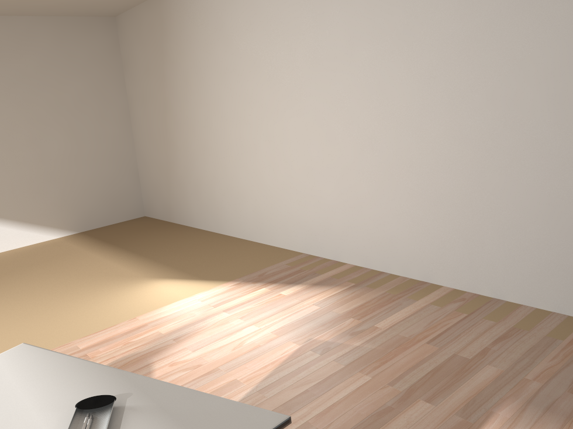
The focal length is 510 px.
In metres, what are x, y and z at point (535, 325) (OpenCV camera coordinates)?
(1.31, 0.58, 2.80)

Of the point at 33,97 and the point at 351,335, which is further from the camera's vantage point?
the point at 33,97

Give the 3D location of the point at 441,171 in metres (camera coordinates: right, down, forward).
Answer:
(0.97, -0.27, 3.23)

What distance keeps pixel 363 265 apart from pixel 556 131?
5.77 feet

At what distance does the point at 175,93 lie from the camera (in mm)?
5583

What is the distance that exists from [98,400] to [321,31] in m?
3.13

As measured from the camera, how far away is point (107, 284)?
431 centimetres

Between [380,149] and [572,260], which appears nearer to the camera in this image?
[572,260]

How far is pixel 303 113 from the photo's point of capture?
408 centimetres

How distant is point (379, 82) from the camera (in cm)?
342

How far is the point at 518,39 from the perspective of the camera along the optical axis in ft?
8.70

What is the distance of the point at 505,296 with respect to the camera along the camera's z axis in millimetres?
3124

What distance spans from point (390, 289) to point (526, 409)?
1386 millimetres

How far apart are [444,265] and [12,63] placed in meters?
5.14

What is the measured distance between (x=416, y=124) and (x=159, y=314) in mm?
2111

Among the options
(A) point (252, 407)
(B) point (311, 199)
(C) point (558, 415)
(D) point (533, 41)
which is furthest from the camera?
(B) point (311, 199)

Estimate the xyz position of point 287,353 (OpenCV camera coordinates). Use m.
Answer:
(0.00, 0.73, 2.83)

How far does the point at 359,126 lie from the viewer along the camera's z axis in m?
3.66

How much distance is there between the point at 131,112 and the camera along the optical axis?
21.5 ft

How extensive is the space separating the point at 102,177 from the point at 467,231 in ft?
15.7

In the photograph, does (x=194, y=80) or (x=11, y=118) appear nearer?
(x=194, y=80)

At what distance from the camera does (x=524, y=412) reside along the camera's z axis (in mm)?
2147

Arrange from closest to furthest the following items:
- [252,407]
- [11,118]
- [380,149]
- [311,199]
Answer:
[252,407] < [380,149] < [311,199] < [11,118]
